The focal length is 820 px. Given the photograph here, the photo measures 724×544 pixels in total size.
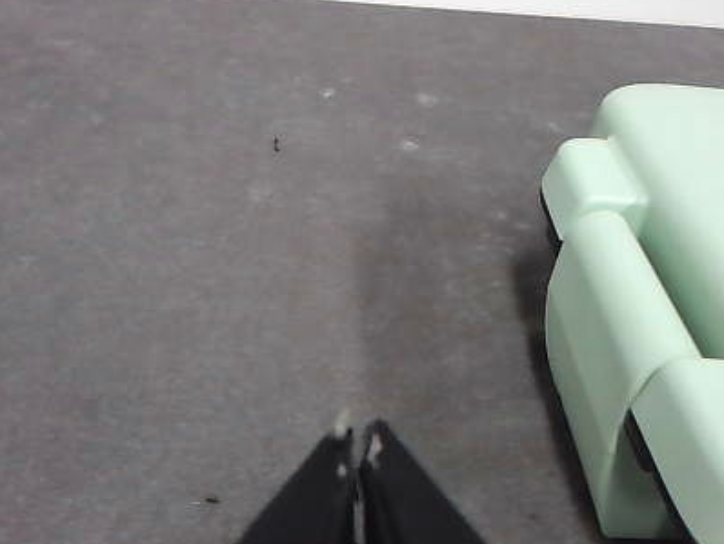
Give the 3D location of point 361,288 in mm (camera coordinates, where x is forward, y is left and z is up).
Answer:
(348, 0, -7)

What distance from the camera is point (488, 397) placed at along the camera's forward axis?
0.986 feet

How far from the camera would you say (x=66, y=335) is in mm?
306

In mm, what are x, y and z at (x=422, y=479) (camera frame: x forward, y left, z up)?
(99, -7, -25)

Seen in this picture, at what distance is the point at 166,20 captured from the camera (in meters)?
0.60

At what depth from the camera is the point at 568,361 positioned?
0.27 m

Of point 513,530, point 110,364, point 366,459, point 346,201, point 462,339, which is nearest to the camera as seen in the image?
point 366,459

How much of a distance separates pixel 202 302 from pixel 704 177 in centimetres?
19.0

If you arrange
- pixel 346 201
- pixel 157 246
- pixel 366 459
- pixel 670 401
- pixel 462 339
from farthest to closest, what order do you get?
pixel 346 201, pixel 157 246, pixel 462 339, pixel 670 401, pixel 366 459

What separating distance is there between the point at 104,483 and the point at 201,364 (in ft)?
0.19

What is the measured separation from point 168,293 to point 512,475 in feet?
0.50

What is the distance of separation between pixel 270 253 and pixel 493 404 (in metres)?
0.12

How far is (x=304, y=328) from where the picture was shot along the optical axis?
0.32 meters

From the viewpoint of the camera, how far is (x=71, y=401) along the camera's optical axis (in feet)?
0.92

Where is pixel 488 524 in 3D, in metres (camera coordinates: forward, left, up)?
(0.254, -0.038, -0.077)

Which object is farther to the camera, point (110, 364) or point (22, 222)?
point (22, 222)

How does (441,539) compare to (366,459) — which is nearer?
(441,539)

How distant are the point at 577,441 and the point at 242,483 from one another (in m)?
0.11

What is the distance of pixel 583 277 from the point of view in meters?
0.26

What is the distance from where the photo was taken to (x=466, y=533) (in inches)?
3.48

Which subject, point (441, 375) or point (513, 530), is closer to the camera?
point (513, 530)

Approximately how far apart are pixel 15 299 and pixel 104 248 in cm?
4.6

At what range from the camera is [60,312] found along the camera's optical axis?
0.32 metres
